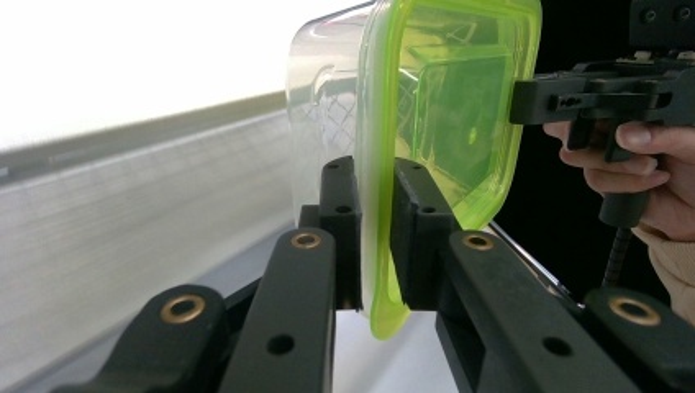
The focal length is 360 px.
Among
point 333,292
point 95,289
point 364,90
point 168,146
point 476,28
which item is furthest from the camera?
point 168,146

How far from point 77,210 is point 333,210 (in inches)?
11.82

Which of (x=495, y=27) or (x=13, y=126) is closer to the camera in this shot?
(x=495, y=27)

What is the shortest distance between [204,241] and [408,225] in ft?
0.929

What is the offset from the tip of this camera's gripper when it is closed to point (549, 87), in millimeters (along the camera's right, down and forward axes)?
(103, -54, 81)

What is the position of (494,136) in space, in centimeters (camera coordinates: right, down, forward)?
(8.5, -3.5, 20.5)

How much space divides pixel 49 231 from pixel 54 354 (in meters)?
0.093

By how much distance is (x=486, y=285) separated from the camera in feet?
0.204

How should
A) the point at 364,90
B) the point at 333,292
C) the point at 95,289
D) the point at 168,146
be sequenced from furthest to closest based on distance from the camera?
the point at 168,146, the point at 95,289, the point at 364,90, the point at 333,292

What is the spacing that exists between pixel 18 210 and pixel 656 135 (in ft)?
1.406

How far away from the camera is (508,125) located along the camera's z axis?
0.670ft

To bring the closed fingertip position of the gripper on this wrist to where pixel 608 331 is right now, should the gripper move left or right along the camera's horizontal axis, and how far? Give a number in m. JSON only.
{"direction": "right", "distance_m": 0.037}

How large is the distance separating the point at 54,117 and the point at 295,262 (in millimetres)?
377

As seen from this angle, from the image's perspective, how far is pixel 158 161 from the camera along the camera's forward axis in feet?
1.155

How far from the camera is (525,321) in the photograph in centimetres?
5.4

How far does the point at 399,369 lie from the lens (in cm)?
35.2

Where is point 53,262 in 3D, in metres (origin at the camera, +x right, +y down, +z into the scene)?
(-0.219, 0.049, 0.262)

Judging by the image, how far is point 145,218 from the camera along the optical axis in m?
0.312

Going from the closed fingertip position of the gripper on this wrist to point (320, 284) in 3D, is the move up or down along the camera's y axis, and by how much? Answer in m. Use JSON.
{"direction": "down", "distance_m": 0.020}

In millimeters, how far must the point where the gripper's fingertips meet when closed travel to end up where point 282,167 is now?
331

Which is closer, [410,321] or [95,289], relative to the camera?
[95,289]

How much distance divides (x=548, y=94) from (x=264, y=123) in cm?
34.7

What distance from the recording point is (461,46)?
0.173 m

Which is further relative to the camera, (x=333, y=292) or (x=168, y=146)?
(x=168, y=146)

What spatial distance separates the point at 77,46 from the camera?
35.7 centimetres

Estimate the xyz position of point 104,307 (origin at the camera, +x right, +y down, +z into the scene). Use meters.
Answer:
(-0.180, 0.082, 0.261)

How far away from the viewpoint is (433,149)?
193 millimetres
